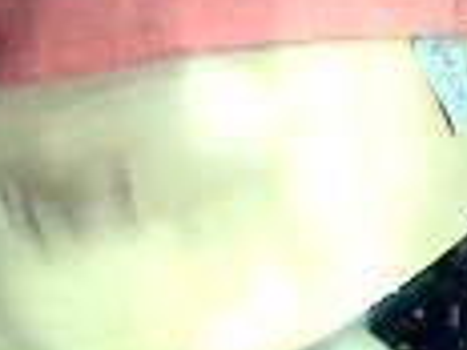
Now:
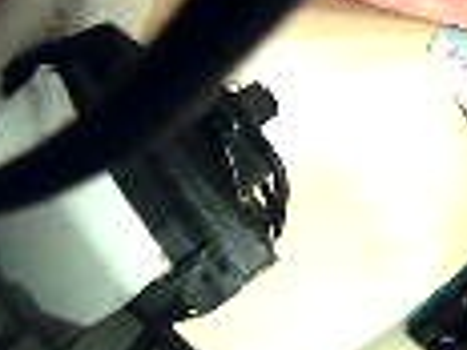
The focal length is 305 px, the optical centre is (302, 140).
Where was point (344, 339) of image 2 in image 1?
[306, 327]
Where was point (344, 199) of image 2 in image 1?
[316, 172]
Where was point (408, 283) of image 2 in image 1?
[373, 273]
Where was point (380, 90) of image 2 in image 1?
[360, 68]
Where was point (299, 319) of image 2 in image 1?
[262, 299]
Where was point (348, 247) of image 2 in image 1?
[317, 224]
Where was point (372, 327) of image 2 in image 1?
[335, 317]
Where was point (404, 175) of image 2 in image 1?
[377, 157]
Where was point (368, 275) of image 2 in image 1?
[334, 258]
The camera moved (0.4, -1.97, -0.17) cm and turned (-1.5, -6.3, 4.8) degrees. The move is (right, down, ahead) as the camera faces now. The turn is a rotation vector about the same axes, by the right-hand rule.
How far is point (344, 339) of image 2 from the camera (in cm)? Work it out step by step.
Match in image 1: (306, 327)
Lens distortion: too large to triangulate
Depth ≈ 18.5 cm
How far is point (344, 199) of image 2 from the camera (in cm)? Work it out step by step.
Match in image 1: (316, 172)
Lens distortion: small
Without the rotation = (316, 172) rotated by (1.5, 6.3, -4.8) degrees = (352, 162)
Parallax in y = 162 − 199 = -37 px
Pixels from centre = 162 − 140 = 22 px
Depth = (focal length × move down − pixels from centre × move ahead) ÷ parallax = (305 × (-1.97) − 22 × (-0.17)) ÷ (-37) = (-600.85 − (-3.74)) ÷ (-37) = -597.11 ÷ (-37) = 16.1 cm
